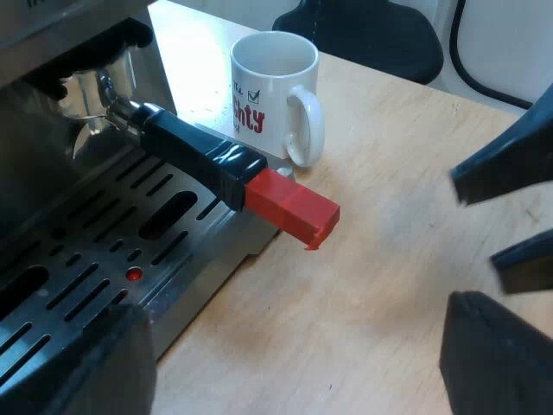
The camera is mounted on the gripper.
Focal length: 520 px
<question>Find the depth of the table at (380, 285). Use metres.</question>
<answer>It's roughly 0.419 metres from the lens.</answer>
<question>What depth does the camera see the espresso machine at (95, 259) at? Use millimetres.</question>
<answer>Depth: 354 millimetres.</answer>
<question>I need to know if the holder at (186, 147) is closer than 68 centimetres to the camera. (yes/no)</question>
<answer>Yes.</answer>
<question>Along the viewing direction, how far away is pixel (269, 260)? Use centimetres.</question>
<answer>Around 43.2 centimetres.</answer>
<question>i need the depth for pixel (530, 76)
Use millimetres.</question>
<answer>Estimated at 1316 millimetres.</answer>
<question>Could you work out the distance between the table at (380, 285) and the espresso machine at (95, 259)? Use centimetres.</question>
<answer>Approximately 21.6 centimetres.</answer>
